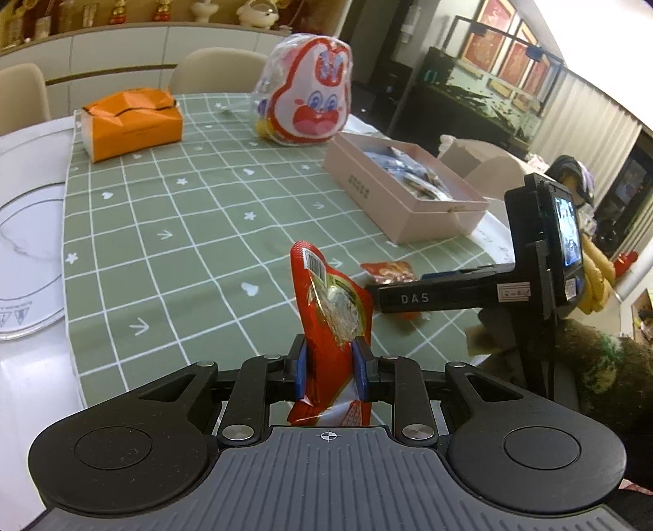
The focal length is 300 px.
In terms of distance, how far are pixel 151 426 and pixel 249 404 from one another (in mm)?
26

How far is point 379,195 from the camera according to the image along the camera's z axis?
0.386 meters

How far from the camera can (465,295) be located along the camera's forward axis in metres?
0.181

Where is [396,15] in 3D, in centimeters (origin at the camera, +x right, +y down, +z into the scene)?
(75.3, -274.3, 238.9)

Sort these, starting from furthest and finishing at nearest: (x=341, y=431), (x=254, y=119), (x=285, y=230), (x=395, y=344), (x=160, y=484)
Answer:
1. (x=254, y=119)
2. (x=285, y=230)
3. (x=395, y=344)
4. (x=341, y=431)
5. (x=160, y=484)

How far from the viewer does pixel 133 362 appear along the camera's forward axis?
0.573ft

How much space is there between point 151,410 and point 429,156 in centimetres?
57.6

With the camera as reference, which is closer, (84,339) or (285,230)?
(84,339)

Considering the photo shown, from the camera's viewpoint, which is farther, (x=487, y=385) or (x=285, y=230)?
(x=285, y=230)

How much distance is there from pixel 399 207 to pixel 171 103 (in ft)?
1.234

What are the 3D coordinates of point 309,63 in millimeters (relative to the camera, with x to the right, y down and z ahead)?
(-28, -335, 416)

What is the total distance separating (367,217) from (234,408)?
1.189ft

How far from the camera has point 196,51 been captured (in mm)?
706

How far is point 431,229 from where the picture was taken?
1.300ft

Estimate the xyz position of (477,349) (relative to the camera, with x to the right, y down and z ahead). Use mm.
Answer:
(117, 62, 211)

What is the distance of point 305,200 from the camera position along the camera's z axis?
390mm

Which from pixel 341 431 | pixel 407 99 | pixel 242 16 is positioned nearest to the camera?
pixel 341 431

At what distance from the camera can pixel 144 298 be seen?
21.4cm

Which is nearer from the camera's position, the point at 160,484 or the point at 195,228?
the point at 160,484

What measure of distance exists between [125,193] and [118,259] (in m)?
0.116

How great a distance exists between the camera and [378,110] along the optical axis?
7.311 ft

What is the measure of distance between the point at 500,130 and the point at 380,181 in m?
1.916

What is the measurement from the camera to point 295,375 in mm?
96
